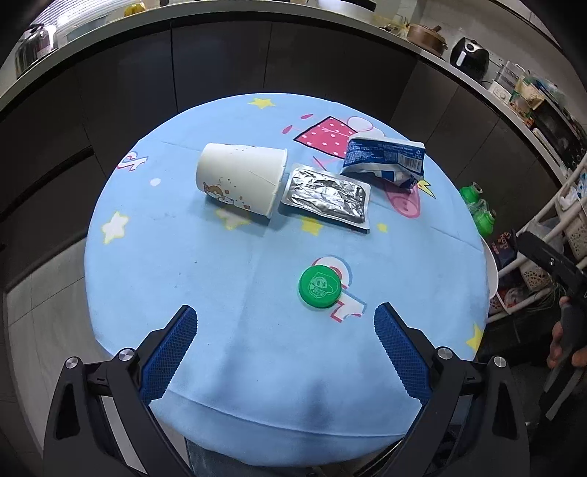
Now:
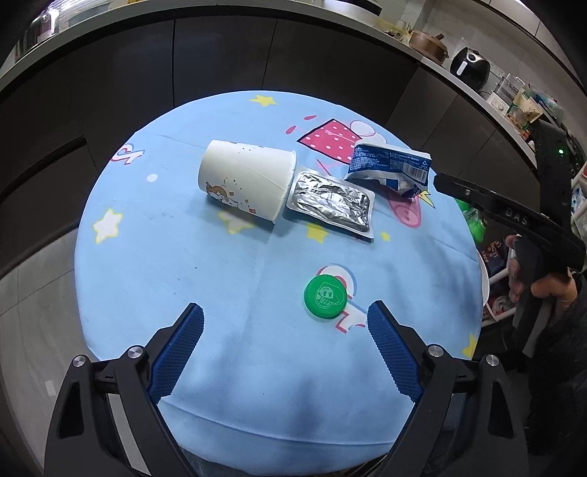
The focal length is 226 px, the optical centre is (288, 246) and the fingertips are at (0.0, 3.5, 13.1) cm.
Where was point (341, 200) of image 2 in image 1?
[336, 193]
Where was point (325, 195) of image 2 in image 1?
[320, 189]
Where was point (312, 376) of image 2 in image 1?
[307, 365]
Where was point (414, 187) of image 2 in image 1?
[410, 177]
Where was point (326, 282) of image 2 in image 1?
[320, 272]
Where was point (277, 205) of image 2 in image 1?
[270, 200]
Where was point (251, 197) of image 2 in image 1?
[245, 194]
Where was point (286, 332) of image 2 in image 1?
[281, 321]
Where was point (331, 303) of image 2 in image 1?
[325, 292]
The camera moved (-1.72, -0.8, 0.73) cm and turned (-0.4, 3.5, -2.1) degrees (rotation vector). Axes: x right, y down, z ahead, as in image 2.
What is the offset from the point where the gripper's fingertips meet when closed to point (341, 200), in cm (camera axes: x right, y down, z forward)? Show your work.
Same point in image 1: (336, 193)
Lens distortion: small
Corrected for the turn = (336, 193) rotated by (0.4, -3.5, 2.1) degrees = (324, 193)
Parallax in x = 324 - 341 = -17 px
Pixels from centre = 324 - 288 = 36 px
Depth = (focal length * move right - pixels from centre * move ahead) / parallax = (226 * (-1.72) - 36 * 0.73) / (-17) = (-388.72 - 26.28) / (-17) = -415 / (-17) = 24.4 cm
Right of the camera: about 6.0 cm
Down from the camera: about -5.2 cm
From the fingertips = (right, down, depth) - fingertips = (6.0, -5.2, 24.4) - (0.0, 3.5, 13.1) = (6.0, -8.7, 11.3) cm
Would the fingertips close on that exact spot? no
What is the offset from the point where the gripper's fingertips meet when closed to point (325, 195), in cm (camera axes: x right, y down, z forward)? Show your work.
Same point in image 1: (320, 189)
Lens distortion: small
Corrected for the turn = (320, 189) rotated by (0.4, -3.5, 2.1) degrees = (308, 189)
Parallax in x = 308 - 325 = -17 px
Pixels from centre = 308 - 288 = 20 px
Depth = (focal length * move right - pixels from centre * move ahead) / parallax = (226 * (-1.72) - 20 * 0.73) / (-17) = (-388.72 - 14.6) / (-17) = -403.32 / (-17) = 23.7 cm
Right of the camera: about 4.1 cm
Down from the camera: about -5.5 cm
From the fingertips = (right, down, depth) - fingertips = (4.1, -5.5, 23.7) - (0.0, 3.5, 13.1) = (4.1, -9.0, 10.6) cm
Would the fingertips close on that exact spot? no
